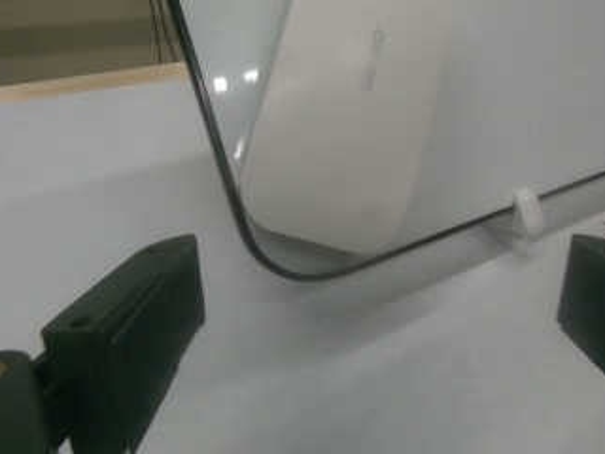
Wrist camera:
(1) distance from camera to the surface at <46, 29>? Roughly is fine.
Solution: 1.22 m
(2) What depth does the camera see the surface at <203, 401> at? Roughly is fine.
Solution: 0.16 m
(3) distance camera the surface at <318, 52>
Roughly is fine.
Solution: 0.14 m
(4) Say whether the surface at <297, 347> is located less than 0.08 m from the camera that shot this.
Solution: no
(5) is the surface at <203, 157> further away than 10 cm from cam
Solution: yes
